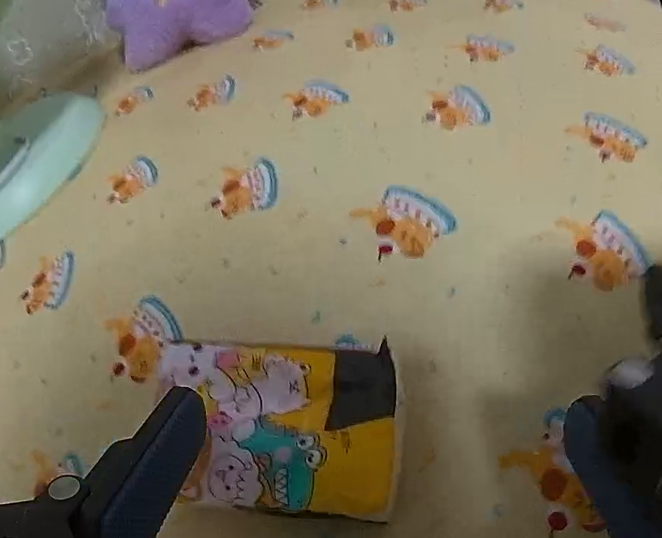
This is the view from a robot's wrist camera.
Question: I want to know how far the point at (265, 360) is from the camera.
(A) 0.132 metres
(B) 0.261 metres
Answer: A

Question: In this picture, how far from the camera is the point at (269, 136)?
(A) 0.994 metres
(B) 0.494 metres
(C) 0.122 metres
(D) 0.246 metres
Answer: D

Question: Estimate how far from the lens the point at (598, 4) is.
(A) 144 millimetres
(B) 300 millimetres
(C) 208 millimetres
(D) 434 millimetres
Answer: B

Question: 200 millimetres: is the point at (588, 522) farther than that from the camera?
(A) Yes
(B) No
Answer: B

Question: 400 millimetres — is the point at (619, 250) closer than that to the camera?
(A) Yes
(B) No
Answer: A

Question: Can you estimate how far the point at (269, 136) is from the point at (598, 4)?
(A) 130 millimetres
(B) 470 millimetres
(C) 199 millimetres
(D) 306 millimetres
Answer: D

